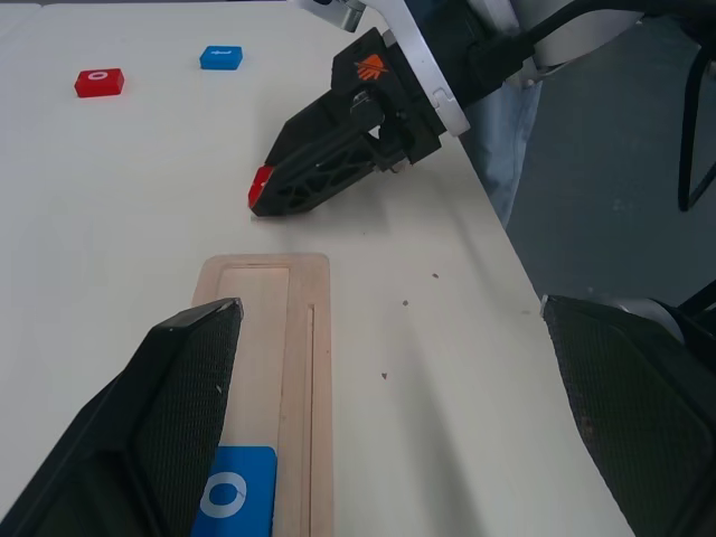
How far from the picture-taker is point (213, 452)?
82mm

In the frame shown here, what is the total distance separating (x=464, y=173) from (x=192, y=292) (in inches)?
7.50

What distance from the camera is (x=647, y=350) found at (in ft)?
0.228

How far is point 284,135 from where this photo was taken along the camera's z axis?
247 mm

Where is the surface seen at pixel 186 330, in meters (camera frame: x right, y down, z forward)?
(-0.029, 0.010, 0.075)

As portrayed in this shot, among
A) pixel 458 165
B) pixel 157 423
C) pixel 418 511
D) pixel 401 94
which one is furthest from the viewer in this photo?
pixel 458 165

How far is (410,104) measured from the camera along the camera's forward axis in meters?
0.204

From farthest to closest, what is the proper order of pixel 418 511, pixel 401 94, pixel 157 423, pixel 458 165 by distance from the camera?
1. pixel 458 165
2. pixel 401 94
3. pixel 418 511
4. pixel 157 423

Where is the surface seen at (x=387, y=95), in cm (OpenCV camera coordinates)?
(1.4, -8.1, 20.3)

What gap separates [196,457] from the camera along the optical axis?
0.074 meters

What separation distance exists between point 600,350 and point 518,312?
0.462 feet

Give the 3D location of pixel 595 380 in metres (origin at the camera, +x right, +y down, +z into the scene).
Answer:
(0.044, 0.021, 0.082)

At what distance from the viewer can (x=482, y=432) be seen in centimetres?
17.4

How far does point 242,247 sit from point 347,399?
0.108m

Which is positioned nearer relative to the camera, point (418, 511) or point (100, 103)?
point (418, 511)

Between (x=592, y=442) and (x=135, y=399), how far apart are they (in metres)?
0.081

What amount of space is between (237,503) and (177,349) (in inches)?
3.82

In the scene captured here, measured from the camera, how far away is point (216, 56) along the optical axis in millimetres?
413

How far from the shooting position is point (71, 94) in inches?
14.96

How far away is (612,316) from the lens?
0.266 ft

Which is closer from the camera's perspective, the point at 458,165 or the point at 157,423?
the point at 157,423

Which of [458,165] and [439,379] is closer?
[439,379]

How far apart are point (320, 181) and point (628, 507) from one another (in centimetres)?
19.5
